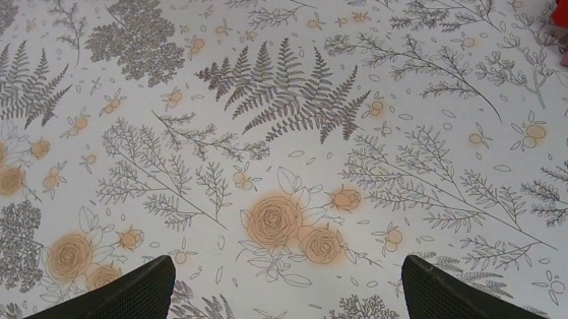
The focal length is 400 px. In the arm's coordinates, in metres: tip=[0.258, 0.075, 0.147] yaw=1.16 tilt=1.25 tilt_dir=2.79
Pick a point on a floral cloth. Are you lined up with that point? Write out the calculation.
Floral cloth: at (291, 219)
Spot straight below the gripper: (322, 312)
Offset right in the picture ≈ -0.021 m
Offset up in the picture ≈ 0.068 m
Picture right, in the arm's axes = (cos(yaw), sin(yaw)) = (cos(1.16), sin(1.16)) = (0.399, 0.917)
Picture up, in the arm's axes = (-sin(yaw), cos(yaw)) = (-0.917, 0.399)
Move = offset right × picture right + offset up × picture up = -0.021 × (0.399, 0.917) + 0.068 × (-0.917, 0.399) = (-0.071, 0.008) m
New position = tip + move = (0.258, 0.075) + (-0.071, 0.008) = (0.187, 0.083) m
Length of the move = √((-0.071)² + 0.008²) = 0.071 m
Lined up (within 0.02 m)? 0.071 ≥ 0.02, so no
